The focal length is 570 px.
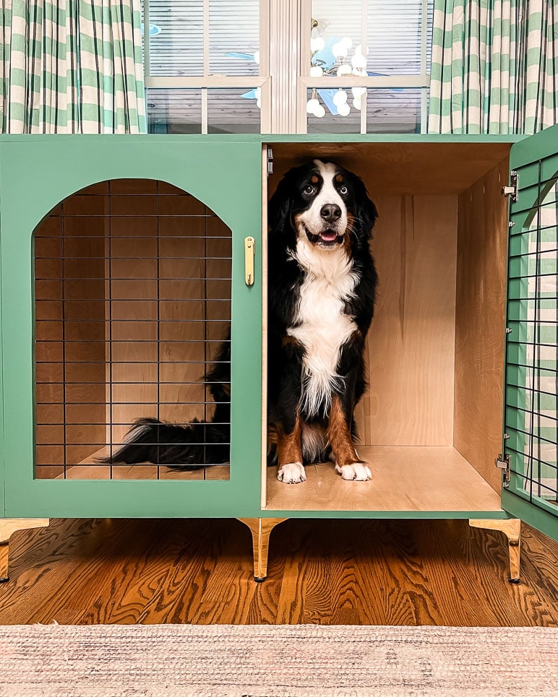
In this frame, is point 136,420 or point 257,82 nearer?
point 136,420

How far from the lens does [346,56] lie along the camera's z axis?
2339mm

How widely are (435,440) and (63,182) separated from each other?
4.81 feet

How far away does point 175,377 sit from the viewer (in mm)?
2021

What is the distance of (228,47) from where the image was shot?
234 centimetres

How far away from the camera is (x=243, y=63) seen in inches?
92.2

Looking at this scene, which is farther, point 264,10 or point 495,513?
point 264,10

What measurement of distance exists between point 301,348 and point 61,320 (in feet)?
2.18

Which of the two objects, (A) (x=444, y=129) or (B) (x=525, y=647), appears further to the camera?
(A) (x=444, y=129)

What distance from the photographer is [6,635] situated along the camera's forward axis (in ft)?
3.59

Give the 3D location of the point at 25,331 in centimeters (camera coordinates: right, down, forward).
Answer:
(-60, -4, 135)

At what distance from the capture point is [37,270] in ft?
5.05

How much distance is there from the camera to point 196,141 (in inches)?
52.2

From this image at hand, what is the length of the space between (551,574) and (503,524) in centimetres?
21

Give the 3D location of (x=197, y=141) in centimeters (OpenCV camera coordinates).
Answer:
(-19, -49, 133)

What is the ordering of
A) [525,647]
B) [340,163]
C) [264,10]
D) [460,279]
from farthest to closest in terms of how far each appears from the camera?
[264,10] > [460,279] > [340,163] > [525,647]

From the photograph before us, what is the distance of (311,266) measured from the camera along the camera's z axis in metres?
1.62

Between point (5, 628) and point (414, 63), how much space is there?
2.39 metres

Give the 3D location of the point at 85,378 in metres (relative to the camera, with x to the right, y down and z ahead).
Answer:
(-0.63, 0.10, 1.84)

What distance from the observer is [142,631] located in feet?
3.65

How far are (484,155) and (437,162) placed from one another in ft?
0.41

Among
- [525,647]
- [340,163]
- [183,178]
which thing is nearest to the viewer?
[525,647]

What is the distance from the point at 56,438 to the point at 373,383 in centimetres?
107
